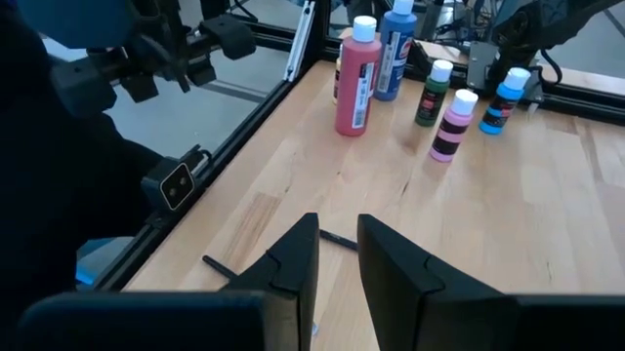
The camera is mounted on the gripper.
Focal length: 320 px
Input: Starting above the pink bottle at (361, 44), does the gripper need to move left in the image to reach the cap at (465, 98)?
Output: no
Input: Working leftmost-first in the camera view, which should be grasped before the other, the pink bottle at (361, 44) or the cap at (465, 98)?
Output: the pink bottle
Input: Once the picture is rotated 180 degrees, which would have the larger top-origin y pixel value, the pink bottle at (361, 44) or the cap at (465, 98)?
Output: the pink bottle
